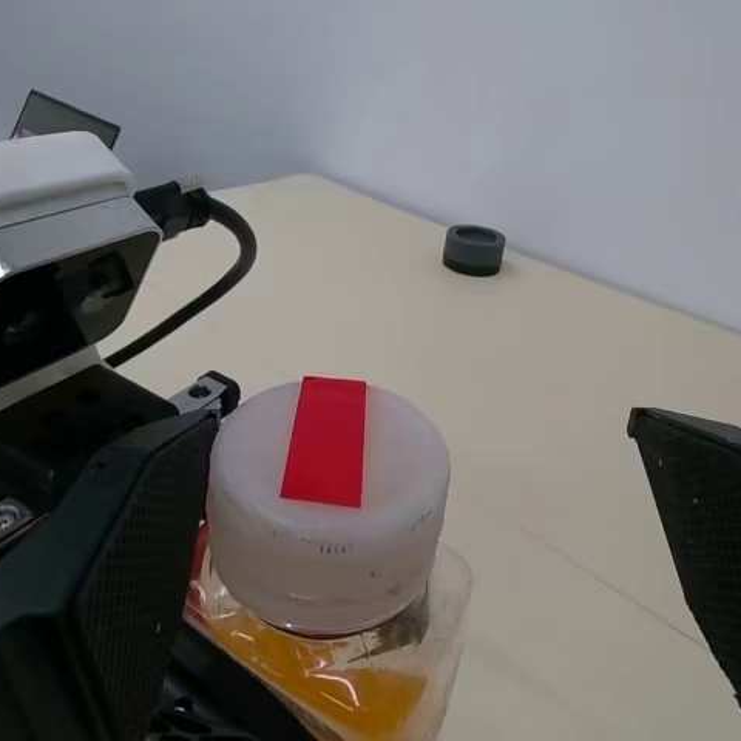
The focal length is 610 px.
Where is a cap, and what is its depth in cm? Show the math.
Location: (318, 570)
Endpoints: (208, 506), (443, 512)
Apparent span = sqrt((443 - 208)^2 + (512 - 506)^2) = 235 px
Physical span: about 3.6 cm
Depth = focal length * physical span / apparent span = 610 * 3.6 / 235 = 9.3 cm
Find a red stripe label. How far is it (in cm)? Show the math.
Location: (326, 459)
Endpoints: (292, 437), (362, 445)
Apparent span = sqrt((362 - 292)^2 + (445 - 437)^2) = 70 px
Physical span: about 1.1 cm
Depth = focal length * physical span / apparent span = 610 * 1.1 / 70 = 9.6 cm
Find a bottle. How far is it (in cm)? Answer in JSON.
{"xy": [335, 601], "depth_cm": 9.1}
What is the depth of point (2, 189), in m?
0.10
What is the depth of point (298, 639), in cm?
10.1
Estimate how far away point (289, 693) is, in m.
0.10
